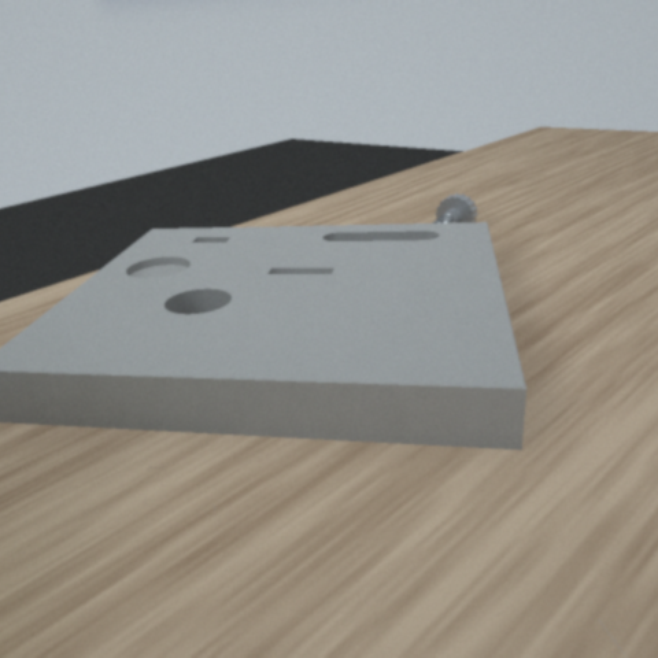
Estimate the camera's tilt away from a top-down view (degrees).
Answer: 66
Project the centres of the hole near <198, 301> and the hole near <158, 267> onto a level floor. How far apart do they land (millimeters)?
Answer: 57
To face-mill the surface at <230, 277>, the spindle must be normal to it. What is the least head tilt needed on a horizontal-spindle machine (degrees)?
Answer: 90
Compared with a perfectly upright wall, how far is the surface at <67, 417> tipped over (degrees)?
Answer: 0
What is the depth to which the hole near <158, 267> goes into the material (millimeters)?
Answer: 4
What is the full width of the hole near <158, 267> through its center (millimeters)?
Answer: 32
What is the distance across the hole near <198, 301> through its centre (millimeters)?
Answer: 29
